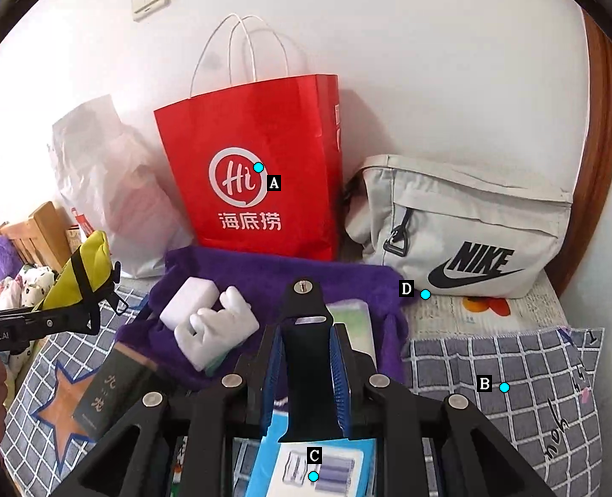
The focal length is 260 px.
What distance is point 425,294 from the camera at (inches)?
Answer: 13.5
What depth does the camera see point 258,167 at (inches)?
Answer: 12.0
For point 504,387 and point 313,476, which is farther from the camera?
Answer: point 504,387
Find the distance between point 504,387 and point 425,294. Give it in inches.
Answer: 7.0
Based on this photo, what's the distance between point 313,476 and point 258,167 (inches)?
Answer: 12.6
